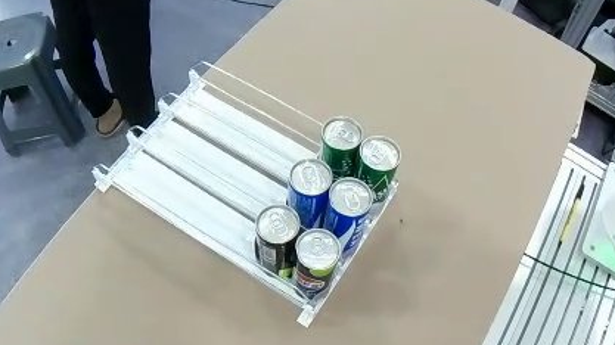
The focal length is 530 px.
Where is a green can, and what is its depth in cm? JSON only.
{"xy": [339, 131], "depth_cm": 65.6}
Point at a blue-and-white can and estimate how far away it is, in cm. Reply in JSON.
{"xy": [350, 196], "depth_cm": 61.7}
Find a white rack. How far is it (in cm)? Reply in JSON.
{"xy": [213, 161], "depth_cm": 77.7}
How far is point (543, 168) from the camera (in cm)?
84.3
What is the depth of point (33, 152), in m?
1.75
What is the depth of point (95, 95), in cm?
160.3
